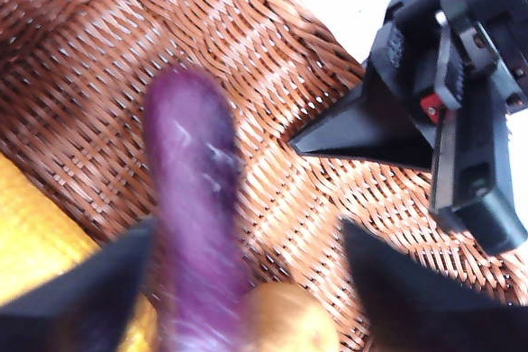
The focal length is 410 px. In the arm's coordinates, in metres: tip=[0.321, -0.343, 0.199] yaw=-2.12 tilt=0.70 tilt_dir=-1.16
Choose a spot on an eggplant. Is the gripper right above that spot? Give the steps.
Eggplant: at (192, 200)
Spot straight below the gripper: (244, 229)
Error right in the picture ≈ -0.019 m
Error up in the picture ≈ 0.010 m
Picture right, in the arm's axes = (cos(yaw), sin(yaw)) = (cos(-2.12), sin(-2.12)) = (-0.522, -0.853)
Picture up, in the arm's axes = (-sin(yaw), cos(yaw)) = (0.853, -0.522)
Move = error right × picture right + error up × picture up = -0.019 × (-0.522, -0.853) + 0.010 × (0.853, -0.522) = (0.018, 0.011) m
Target = tip + move = (0.321, -0.343) + (0.018, 0.011) = (0.339, -0.332) m
Distance to move = √(0.018² + 0.011²) = 0.021 m
Lined up (within 0.02 m)? 0.021 ≥ 0.02, so no
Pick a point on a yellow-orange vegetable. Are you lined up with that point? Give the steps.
Yellow-orange vegetable: at (5, 228)
Spot straight below the gripper: (244, 229)
Error right in the picture ≈ -0.074 m
Error up in the picture ≈ 0.002 m
Picture right, in the arm's axes = (cos(yaw), sin(yaw)) = (cos(-2.12), sin(-2.12)) = (-0.522, -0.853)
Picture up, in the arm's axes = (-sin(yaw), cos(yaw)) = (0.853, -0.522)
Move = error right × picture right + error up × picture up = -0.074 × (-0.522, -0.853) + 0.002 × (0.853, -0.522) = (0.040, 0.062) m
Target = tip + move = (0.321, -0.343) + (0.040, 0.062) = (0.361, -0.281) m
Distance to move = √(0.040² + 0.062²) = 0.074 m
Lined up (within 0.02 m)? 0.074 ≥ 0.02, so no
